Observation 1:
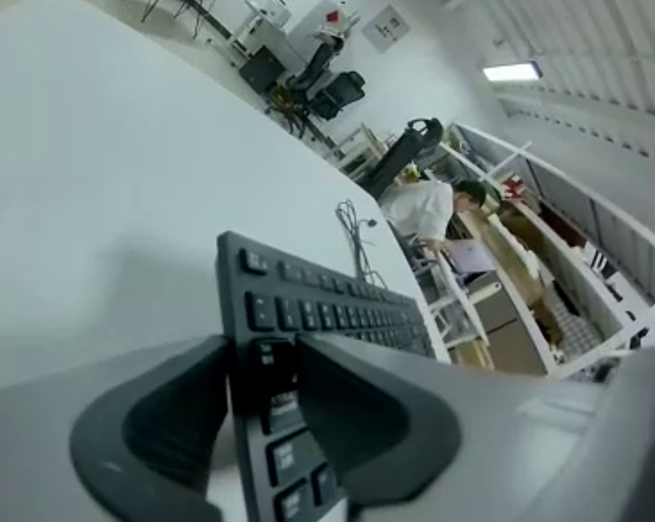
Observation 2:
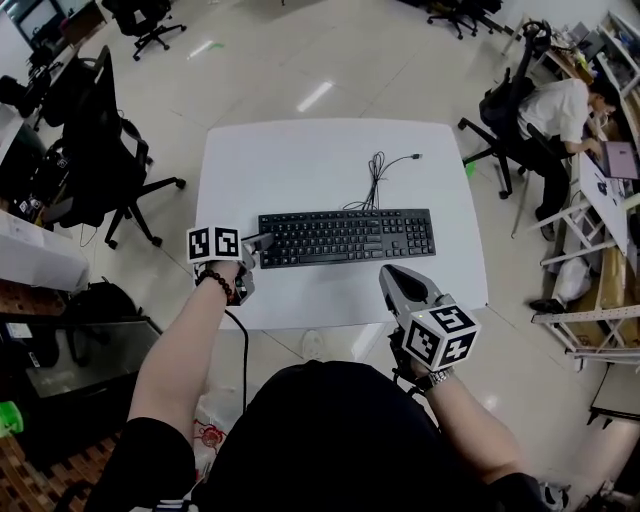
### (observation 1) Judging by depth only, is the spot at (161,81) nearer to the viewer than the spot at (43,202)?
no

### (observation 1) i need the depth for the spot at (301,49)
290.3 cm

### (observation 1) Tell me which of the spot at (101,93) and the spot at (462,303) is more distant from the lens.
the spot at (462,303)

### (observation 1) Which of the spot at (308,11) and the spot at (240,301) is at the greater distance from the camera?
the spot at (308,11)

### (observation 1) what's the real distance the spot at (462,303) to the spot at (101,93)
158.3 cm

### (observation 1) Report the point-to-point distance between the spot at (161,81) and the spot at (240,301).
27.7 cm

